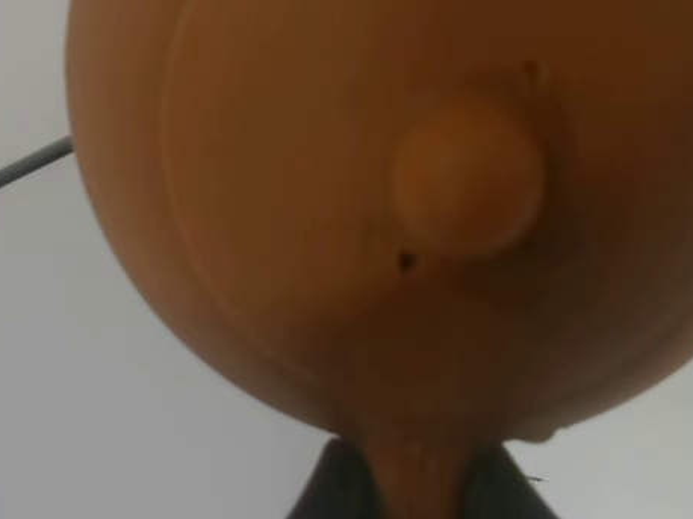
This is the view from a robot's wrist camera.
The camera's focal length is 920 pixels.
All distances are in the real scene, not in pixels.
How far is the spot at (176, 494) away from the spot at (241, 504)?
2 cm
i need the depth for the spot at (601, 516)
32 cm
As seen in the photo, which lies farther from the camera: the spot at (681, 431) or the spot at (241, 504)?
the spot at (241, 504)
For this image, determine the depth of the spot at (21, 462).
29 cm
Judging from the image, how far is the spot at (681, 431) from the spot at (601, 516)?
7 cm
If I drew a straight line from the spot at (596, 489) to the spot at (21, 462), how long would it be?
18 cm
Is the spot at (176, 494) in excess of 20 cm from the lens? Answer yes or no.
yes
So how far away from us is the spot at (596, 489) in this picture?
31 cm
